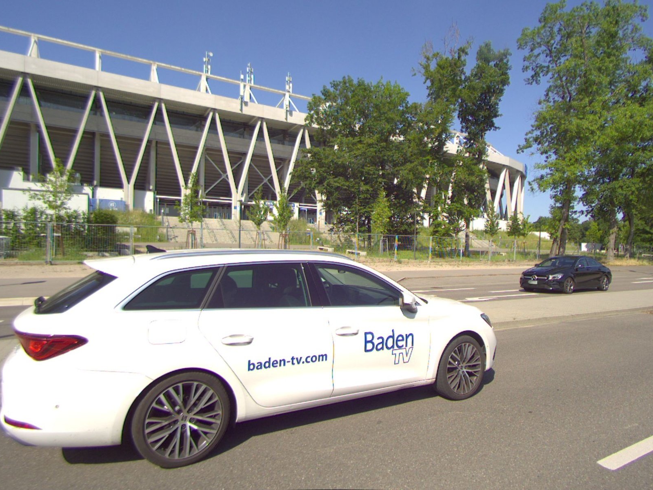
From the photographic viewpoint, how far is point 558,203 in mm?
36023

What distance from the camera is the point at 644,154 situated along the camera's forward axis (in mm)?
37174

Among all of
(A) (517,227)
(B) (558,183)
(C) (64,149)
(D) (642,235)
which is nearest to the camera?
(B) (558,183)

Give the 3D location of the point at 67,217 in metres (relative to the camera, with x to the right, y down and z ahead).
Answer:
(-15.94, -1.66, 25.24)

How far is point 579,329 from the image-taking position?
23.7ft

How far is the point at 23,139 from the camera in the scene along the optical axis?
63.5m

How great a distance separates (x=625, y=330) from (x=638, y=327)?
462mm

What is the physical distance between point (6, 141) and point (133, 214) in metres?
27.4

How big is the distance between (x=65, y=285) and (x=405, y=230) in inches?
1956

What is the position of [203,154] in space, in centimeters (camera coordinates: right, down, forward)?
(-2279, -1602, 7521)

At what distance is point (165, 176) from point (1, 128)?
1090 inches

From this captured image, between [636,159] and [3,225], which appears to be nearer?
[3,225]

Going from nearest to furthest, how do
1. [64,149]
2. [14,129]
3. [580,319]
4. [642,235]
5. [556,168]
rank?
[580,319]
[556,168]
[14,129]
[64,149]
[642,235]

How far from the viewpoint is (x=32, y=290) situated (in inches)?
99.2

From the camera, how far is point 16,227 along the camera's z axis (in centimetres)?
2429

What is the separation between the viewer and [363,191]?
44.3 metres

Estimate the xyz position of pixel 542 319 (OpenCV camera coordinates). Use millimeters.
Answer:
(4510, 1482, 8231)

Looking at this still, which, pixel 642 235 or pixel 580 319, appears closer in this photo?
pixel 580 319

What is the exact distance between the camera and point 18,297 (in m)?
2.47

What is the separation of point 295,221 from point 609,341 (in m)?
60.3

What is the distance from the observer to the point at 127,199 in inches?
2337

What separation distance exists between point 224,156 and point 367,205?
112 feet
